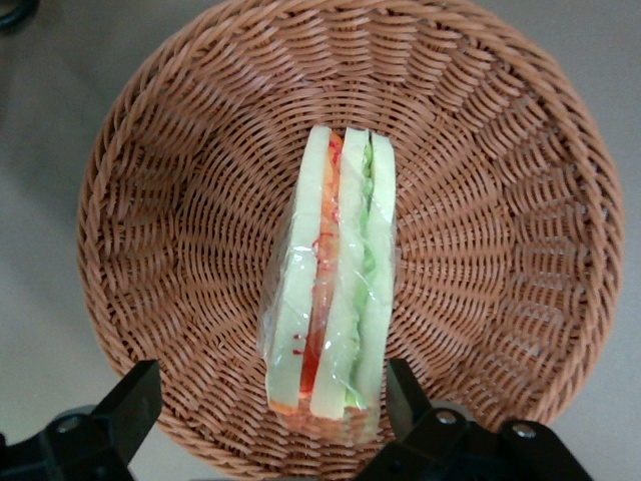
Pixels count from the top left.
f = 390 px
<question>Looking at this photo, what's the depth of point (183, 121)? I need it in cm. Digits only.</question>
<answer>22.4</answer>
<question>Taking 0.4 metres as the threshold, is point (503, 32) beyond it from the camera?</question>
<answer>No</answer>
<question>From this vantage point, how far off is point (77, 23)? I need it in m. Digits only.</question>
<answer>0.247</answer>
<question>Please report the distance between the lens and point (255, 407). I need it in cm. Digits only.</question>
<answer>26.3</answer>
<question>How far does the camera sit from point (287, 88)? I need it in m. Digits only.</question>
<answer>0.234</answer>
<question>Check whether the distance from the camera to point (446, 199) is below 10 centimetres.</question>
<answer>No</answer>
